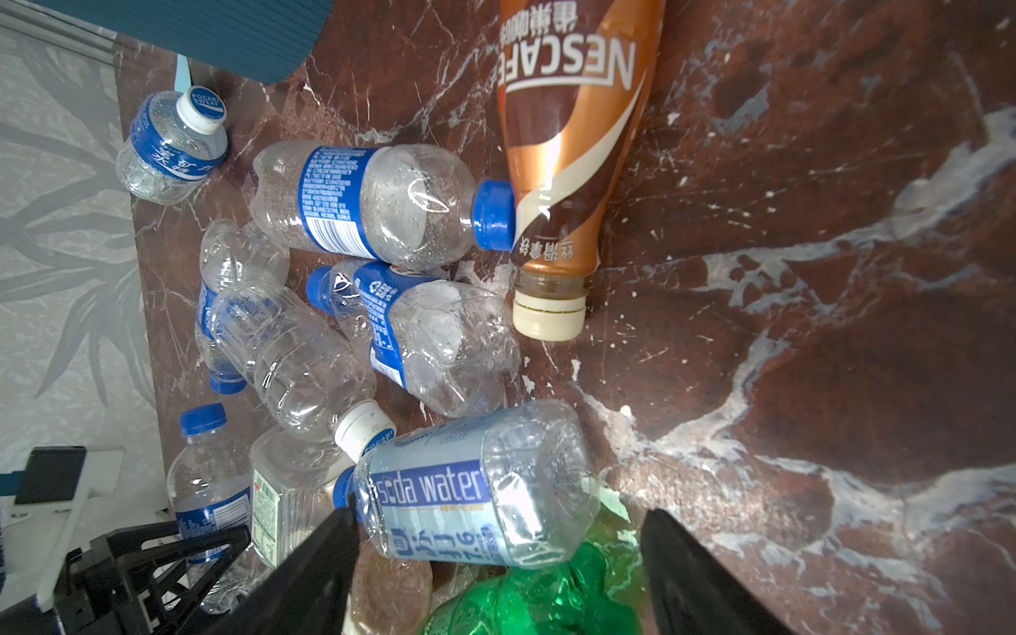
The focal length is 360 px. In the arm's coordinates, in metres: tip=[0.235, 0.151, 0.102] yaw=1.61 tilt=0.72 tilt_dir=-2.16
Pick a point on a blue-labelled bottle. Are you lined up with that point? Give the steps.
Blue-labelled bottle: at (397, 203)
Going straight down, the gripper lands at: (603, 420)
Offset right in the image ≈ -0.079 m
Offset up in the image ≈ 0.095 m
Image right, in the arm's axes = (cos(yaw), sin(yaw)) = (cos(1.61), sin(1.61)) = (-0.039, 0.999)
Image up, in the arm's axes = (-sin(yaw), cos(yaw)) = (-0.999, -0.039)
Move = offset right × image right + offset up × image up = -0.079 × (-0.039, 0.999) + 0.095 × (-0.999, -0.039) = (-0.092, -0.083) m
Goal = tip + move = (0.235, 0.151) + (-0.092, -0.083) = (0.143, 0.068) m
Distance to move = √((-0.092)² + (-0.083)²) = 0.124 m
Lined up (within 0.02 m)? 0.124 ≥ 0.02, so no
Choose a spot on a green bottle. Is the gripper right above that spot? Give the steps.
Green bottle: at (552, 600)
Going straight down, the gripper lands at: (603, 420)
Offset right in the image ≈ -0.006 m
Offset up in the image ≈ -0.060 m
Image right, in the arm's axes = (cos(yaw), sin(yaw)) = (cos(1.61), sin(1.61)) = (-0.039, 0.999)
Image up, in the arm's axes = (-sin(yaw), cos(yaw)) = (-0.999, -0.039)
Move = offset right × image right + offset up × image up = -0.006 × (-0.039, 0.999) + (-0.060) × (-0.999, -0.039) = (0.060, -0.004) m
Goal = tip + move = (0.235, 0.151) + (0.060, -0.004) = (0.295, 0.147) m
Distance to move = √(0.060² + (-0.004)²) = 0.060 m
Lined up (within 0.02 m)? 0.060 ≥ 0.02, so no
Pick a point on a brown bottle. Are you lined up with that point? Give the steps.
Brown bottle: at (577, 60)
Going straight down, the gripper lands at: (603, 420)
Offset right in the image ≈ 0.007 m, ignoring height (the point only appears left of the landing spot because of the viewpoint)
Offset up in the image ≈ 0.125 m
Image right, in the arm's axes = (cos(yaw), sin(yaw)) = (cos(1.61), sin(1.61)) = (-0.039, 0.999)
Image up, in the arm's axes = (-sin(yaw), cos(yaw)) = (-0.999, -0.039)
Move = offset right × image right + offset up × image up = 0.007 × (-0.039, 0.999) + 0.125 × (-0.999, -0.039) = (-0.125, 0.002) m
Goal = tip + move = (0.235, 0.151) + (-0.125, 0.002) = (0.110, 0.153) m
Distance to move = √((-0.125)² + 0.002²) = 0.125 m
Lined up (within 0.02 m)? 0.125 ≥ 0.02, so no
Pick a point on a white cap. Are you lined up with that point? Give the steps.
White cap: at (548, 320)
Going straight down, the gripper lands at: (603, 420)
Offset right in the image ≈ -0.014 m
Offset up in the image ≈ 0.046 m
Image right, in the arm's axes = (cos(yaw), sin(yaw)) = (cos(1.61), sin(1.61)) = (-0.039, 0.999)
Image up, in the arm's axes = (-sin(yaw), cos(yaw)) = (-0.999, -0.039)
Move = offset right × image right + offset up × image up = -0.014 × (-0.039, 0.999) + 0.046 × (-0.999, -0.039) = (-0.045, -0.016) m
Goal = tip + move = (0.235, 0.151) + (-0.045, -0.016) = (0.190, 0.135) m
Distance to move = √((-0.045)² + (-0.016)²) = 0.048 m
Lined up (within 0.02 m)? 0.048 ≥ 0.02, so no
